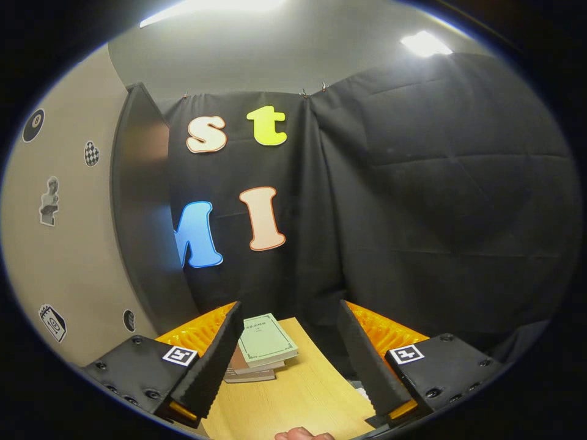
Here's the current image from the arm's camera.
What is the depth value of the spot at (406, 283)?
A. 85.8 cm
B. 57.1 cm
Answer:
B
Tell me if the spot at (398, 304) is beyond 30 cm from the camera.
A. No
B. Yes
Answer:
B
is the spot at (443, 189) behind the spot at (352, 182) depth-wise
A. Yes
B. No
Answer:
B
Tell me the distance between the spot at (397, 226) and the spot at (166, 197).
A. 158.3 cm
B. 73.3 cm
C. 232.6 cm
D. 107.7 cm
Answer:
B
